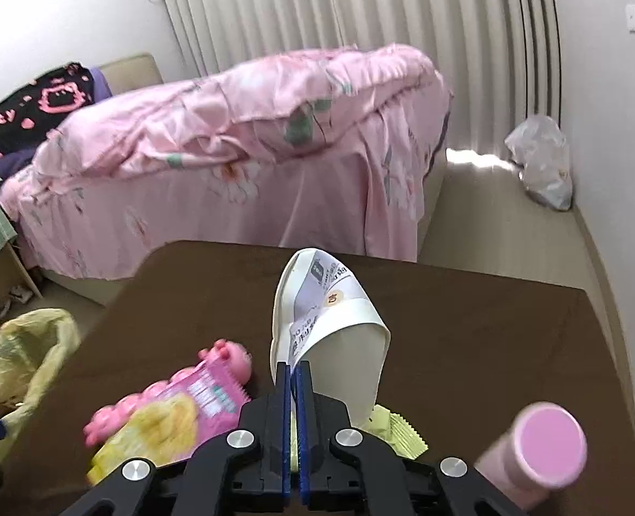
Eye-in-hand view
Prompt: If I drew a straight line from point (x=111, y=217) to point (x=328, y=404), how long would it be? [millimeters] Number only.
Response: 778

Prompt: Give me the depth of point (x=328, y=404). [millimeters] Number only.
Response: 92

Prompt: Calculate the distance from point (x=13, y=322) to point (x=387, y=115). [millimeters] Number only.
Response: 690

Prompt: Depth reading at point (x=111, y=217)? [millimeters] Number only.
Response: 682

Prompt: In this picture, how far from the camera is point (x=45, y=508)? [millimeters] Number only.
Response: 133

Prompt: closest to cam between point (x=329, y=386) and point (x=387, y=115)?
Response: point (x=329, y=386)

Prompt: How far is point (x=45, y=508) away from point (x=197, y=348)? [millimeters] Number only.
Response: 202

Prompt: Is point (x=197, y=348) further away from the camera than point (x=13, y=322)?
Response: Nope.

